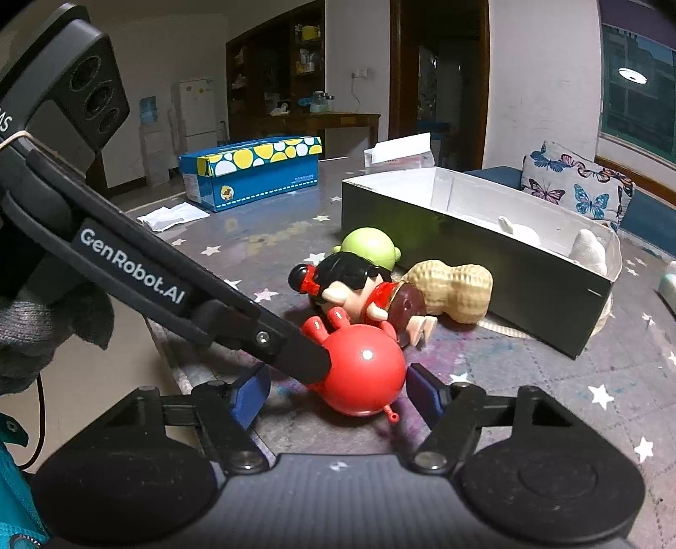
**Which one is closer to the lens, the surface at (334,211) or the surface at (158,179), in this image? Tell me briefly.**
Going with the surface at (334,211).

**Compare the surface at (366,255) with the surface at (247,85): which one is closer to the camera? Tell me briefly.**
The surface at (366,255) is closer.

**How far off is the surface at (519,273) from whoever took this picture? Answer in centimeters. Tell me briefly.**
21.1 centimetres from the camera.

**From this vantage point, how far off is the surface at (427,107)? Answer in centimeters. Tell me briefly.**
It's 329.2 centimetres away.

**How much distance separates the camera from the surface at (204,235)? Answer in centimeters. Tell me briefly.**
Looks like 38.8 centimetres.

